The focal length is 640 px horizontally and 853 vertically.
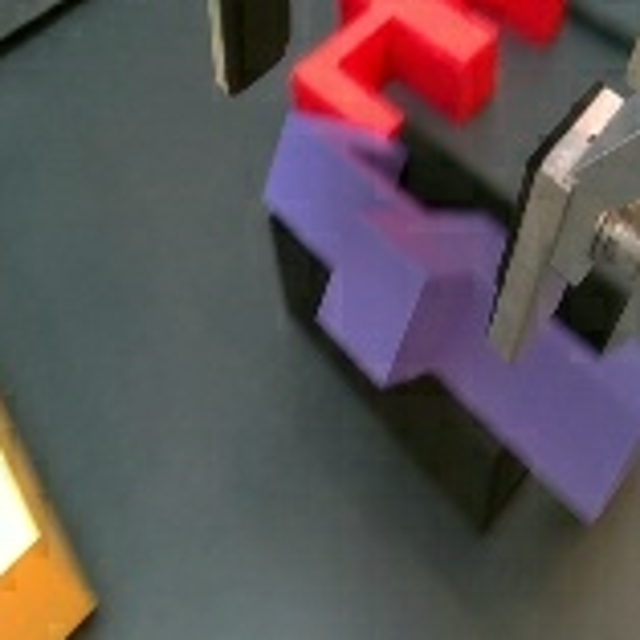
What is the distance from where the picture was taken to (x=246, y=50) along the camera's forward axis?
0.154 m

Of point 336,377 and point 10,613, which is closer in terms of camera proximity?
point 10,613

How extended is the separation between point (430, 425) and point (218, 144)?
7.73 inches

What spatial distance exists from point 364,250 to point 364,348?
0.023 meters

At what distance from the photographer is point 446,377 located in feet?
0.727

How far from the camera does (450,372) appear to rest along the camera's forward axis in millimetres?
220

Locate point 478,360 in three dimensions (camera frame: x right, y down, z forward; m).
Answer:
(0.053, 0.010, 0.213)

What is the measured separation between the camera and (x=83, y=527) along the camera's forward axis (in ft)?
0.876

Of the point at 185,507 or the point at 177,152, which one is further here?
the point at 177,152

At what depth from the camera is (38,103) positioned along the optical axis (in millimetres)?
406

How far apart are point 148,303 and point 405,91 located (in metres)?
0.173

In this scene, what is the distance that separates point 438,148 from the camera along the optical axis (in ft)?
0.961

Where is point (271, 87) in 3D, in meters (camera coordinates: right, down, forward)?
(-0.030, -0.106, 0.387)

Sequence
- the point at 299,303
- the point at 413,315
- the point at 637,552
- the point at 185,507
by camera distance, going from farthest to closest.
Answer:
1. the point at 299,303
2. the point at 185,507
3. the point at 637,552
4. the point at 413,315

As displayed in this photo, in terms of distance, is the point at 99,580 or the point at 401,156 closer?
the point at 99,580

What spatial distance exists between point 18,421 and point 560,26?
1.125 ft

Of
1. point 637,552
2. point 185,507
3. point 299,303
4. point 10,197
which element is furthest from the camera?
point 10,197

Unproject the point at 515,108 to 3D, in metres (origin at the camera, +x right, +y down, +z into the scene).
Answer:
(0.110, -0.089, 0.354)

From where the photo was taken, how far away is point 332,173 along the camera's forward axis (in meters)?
0.244

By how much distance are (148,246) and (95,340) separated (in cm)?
4.8

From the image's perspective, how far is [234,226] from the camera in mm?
337

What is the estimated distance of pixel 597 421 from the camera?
0.191 metres

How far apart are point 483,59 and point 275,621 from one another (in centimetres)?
23.8
